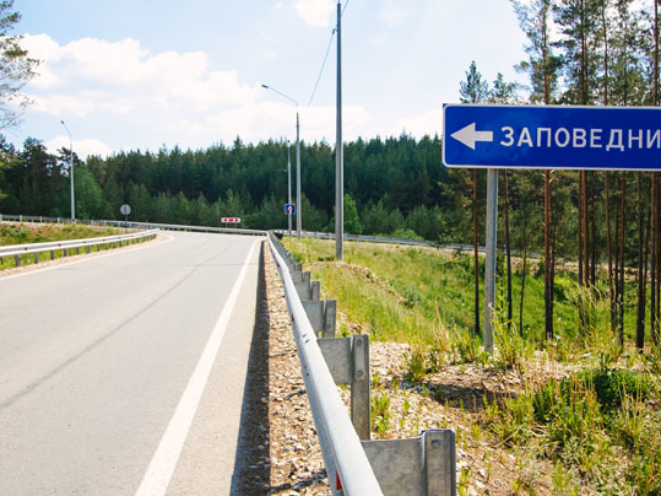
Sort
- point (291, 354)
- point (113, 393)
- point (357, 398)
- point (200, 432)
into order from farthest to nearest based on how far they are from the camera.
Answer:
point (291, 354), point (113, 393), point (200, 432), point (357, 398)

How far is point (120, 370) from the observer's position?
289 inches

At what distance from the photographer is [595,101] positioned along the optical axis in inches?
1123

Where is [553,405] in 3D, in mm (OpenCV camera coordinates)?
(1981, 1400, 5625)

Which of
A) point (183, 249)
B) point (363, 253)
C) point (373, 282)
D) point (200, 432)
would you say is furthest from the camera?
point (363, 253)

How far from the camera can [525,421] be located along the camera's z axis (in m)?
5.28

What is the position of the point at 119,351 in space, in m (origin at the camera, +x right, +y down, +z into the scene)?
(-2.61, 1.31, 8.30)

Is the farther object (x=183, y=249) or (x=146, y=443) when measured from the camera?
(x=183, y=249)

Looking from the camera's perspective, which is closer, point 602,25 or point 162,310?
point 162,310

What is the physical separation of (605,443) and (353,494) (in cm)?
373

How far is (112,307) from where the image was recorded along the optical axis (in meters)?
12.2

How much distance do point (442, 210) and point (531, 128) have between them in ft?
211

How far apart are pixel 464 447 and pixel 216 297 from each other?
10107 mm

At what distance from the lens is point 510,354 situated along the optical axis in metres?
6.77

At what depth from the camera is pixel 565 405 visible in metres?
5.52

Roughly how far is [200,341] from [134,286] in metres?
7.42

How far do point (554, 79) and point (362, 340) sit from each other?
92.5 ft

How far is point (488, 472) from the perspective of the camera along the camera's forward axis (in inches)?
173

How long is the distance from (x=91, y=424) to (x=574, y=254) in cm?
5596

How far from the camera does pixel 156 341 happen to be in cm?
902

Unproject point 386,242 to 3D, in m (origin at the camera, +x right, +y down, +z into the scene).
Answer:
(5.01, -0.35, 56.26)

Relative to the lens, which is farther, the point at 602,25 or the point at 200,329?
the point at 602,25

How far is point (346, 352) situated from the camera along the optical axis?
14.8ft
